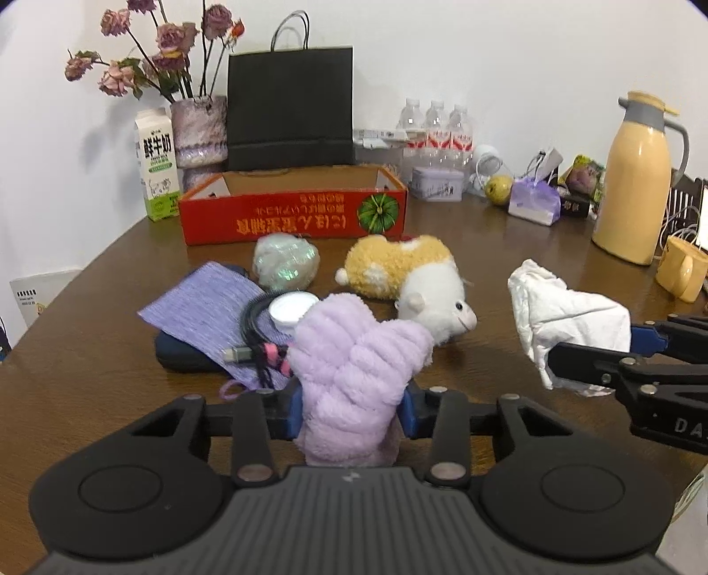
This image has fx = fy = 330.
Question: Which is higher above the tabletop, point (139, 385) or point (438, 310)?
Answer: It's point (438, 310).

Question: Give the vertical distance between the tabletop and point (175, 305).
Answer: It's 4cm up.

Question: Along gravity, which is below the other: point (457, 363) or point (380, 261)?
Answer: Point (457, 363) is lower.

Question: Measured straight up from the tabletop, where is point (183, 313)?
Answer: Its height is 4cm.

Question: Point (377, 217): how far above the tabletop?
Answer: Its height is 3cm.

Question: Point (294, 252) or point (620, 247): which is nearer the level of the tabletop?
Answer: It's point (620, 247).

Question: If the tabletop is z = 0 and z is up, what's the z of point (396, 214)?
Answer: Its height is 4cm.

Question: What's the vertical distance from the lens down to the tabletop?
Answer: It's 17cm up.

